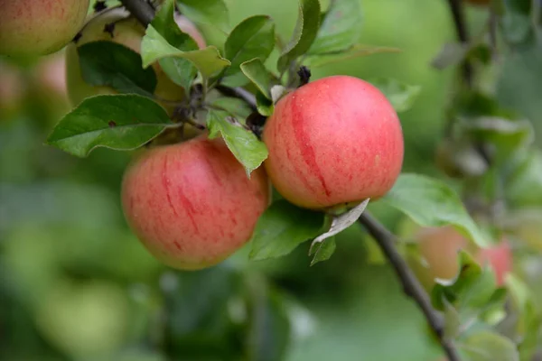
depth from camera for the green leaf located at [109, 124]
The camera is 0.506 metres from the green leaf located at [109, 124].

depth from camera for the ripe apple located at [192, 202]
The camera is 0.509 metres from the ripe apple located at [192, 202].

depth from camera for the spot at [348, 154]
The camera is 0.493 metres from the spot at [348, 154].

